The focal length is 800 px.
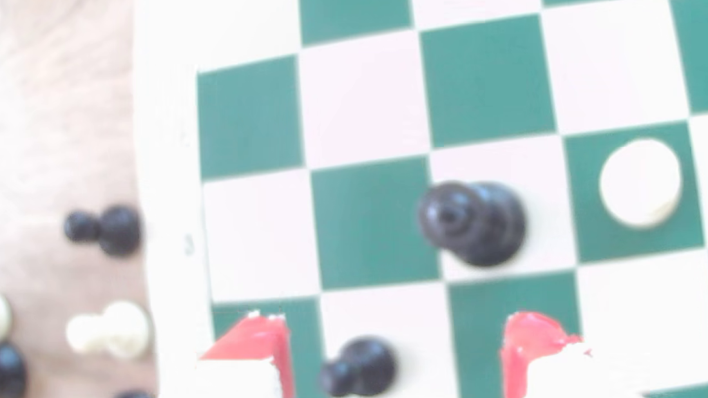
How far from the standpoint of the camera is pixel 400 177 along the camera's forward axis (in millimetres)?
231

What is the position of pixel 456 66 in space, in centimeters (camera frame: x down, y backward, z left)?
(-3.9, -22.9, -3.0)

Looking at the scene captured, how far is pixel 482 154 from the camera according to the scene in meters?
0.224

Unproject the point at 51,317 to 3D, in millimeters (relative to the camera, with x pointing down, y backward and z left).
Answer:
(44, -268, 113)

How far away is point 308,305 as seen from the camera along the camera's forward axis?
23.6cm

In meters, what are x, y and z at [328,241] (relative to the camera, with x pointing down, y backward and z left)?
(0.013, -0.236, 0.008)

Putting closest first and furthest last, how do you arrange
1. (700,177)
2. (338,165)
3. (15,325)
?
(700,177), (338,165), (15,325)

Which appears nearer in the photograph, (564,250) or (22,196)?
(564,250)

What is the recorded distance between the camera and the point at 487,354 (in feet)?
0.717

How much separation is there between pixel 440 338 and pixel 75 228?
0.116m

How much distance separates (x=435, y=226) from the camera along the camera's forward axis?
171 millimetres

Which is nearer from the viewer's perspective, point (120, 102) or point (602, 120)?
point (602, 120)

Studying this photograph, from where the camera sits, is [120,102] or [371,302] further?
[120,102]

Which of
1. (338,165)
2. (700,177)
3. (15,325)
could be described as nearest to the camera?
(700,177)

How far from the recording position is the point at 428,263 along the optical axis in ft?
0.742

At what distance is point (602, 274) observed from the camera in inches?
8.30

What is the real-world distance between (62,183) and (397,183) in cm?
12.6

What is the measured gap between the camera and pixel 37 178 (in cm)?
27.5

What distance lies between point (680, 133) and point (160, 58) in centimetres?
16.9

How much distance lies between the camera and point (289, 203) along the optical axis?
24.1cm

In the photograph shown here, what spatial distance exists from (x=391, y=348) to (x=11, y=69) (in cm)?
18.6

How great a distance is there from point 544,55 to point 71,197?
16.9 cm

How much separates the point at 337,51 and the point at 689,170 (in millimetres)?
111
